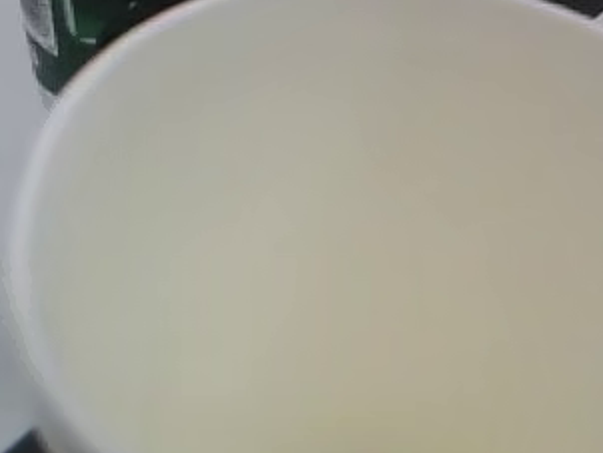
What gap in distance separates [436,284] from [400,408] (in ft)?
0.08

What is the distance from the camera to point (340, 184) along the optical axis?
119mm

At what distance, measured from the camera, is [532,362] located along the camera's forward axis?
0.400 feet

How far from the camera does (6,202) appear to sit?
1.101 ft

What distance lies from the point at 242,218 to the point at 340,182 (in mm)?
13

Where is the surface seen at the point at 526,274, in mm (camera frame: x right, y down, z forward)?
(27, 6, 117)

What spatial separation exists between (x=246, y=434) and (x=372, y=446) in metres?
0.02

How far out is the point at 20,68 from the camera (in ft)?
1.34

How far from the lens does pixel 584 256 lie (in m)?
0.11

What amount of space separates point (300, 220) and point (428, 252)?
1.7cm

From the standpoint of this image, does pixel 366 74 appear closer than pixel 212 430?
Yes

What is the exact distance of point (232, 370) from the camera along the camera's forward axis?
0.427 ft

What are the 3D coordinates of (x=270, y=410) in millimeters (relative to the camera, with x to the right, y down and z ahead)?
(-4, 26, 140)

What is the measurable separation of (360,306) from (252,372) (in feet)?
0.06

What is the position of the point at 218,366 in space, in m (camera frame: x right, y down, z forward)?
(-0.011, 0.018, 0.127)

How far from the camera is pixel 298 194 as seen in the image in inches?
4.65

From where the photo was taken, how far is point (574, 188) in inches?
4.18

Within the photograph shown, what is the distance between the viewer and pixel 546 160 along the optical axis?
107mm
